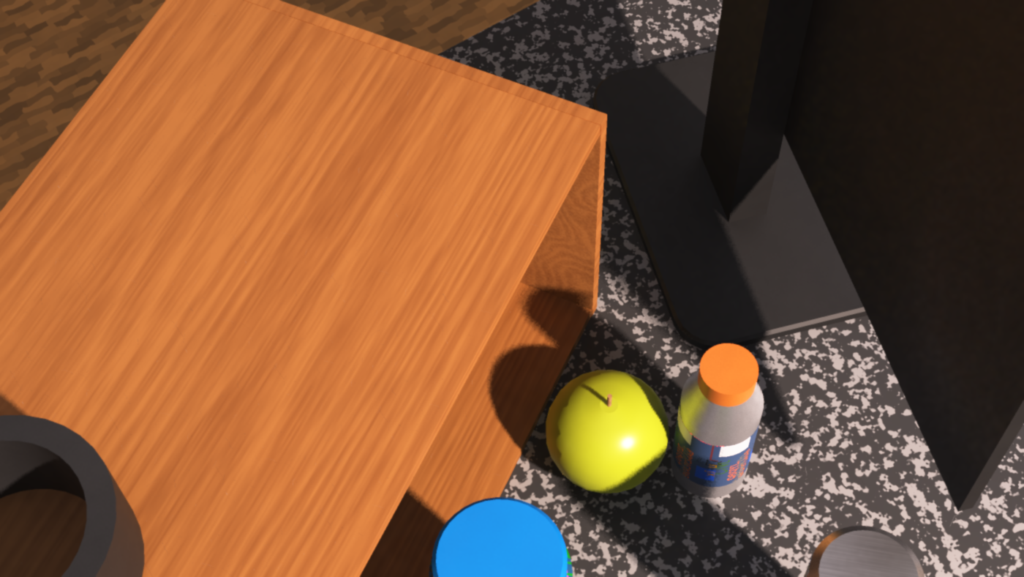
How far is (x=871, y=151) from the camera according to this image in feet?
2.417

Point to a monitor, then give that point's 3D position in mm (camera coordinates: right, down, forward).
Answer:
(880,179), at (184, -54, 734)

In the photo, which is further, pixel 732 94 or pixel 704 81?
pixel 704 81

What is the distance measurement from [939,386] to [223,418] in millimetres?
344

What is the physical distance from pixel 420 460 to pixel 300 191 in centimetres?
15.8

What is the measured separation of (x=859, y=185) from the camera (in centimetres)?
76.4

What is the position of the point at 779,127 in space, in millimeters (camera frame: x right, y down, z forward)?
(155, -93, 851)

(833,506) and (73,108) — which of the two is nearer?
(833,506)

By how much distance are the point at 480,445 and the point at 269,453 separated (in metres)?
0.219

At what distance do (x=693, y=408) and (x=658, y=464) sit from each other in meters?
0.057

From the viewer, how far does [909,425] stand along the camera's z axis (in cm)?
85.8

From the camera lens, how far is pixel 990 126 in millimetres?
604

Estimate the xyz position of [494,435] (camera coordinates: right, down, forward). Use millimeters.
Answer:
(-10, 85, 851)

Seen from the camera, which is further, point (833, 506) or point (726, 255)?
point (726, 255)

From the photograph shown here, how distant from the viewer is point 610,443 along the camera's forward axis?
0.791 meters

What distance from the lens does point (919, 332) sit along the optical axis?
729mm

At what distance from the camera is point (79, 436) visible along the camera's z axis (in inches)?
23.71

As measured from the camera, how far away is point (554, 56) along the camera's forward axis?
1011 millimetres
